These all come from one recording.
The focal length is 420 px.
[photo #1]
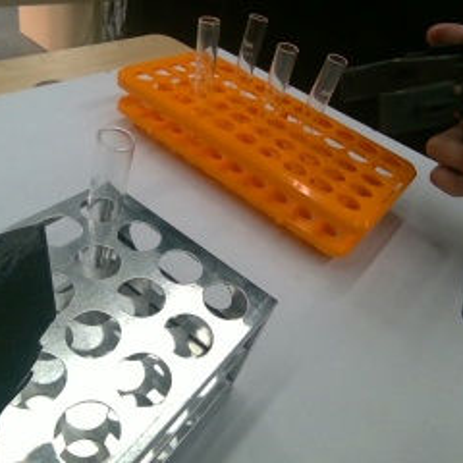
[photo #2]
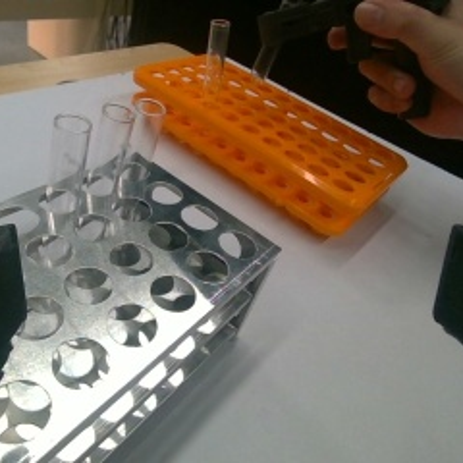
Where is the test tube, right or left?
left
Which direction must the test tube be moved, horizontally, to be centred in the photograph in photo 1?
right
